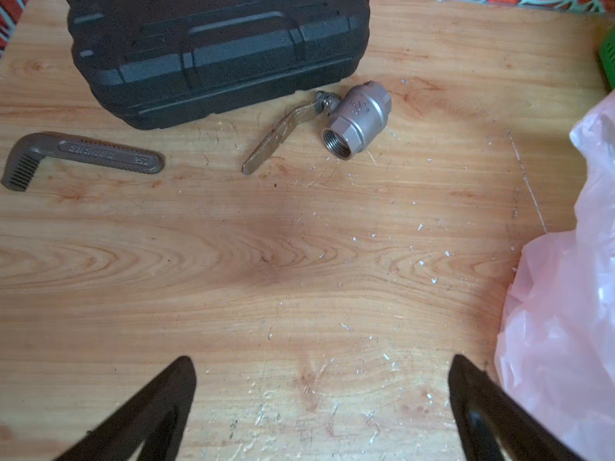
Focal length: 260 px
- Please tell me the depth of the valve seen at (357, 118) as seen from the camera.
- 22.0 cm
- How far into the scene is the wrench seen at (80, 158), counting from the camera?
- 23.9 cm
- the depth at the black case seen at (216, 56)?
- 20.4 cm
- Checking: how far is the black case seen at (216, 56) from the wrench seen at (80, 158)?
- 15.4 cm
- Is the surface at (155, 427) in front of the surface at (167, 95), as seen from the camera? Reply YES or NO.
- YES
